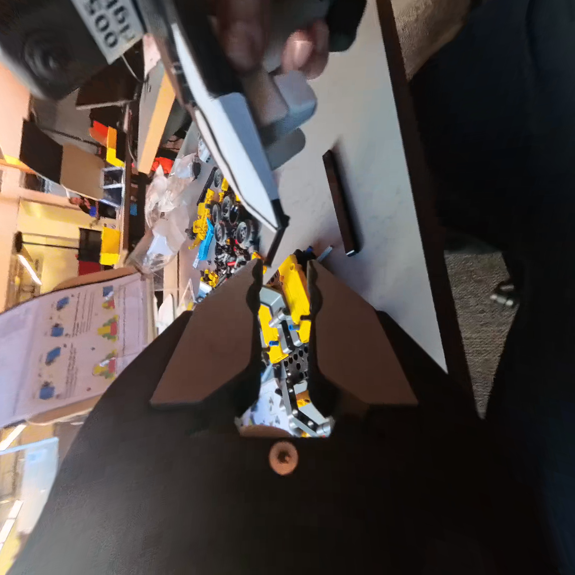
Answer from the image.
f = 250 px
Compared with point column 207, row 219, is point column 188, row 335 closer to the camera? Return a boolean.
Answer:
true
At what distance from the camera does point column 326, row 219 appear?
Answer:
0.229 m
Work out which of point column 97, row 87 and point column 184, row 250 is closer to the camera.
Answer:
point column 184, row 250
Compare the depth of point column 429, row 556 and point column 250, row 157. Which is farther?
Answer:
point column 250, row 157
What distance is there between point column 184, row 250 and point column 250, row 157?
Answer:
0.534 m
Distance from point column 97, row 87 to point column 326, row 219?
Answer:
0.981 m
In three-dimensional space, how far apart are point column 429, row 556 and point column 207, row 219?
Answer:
0.455 m
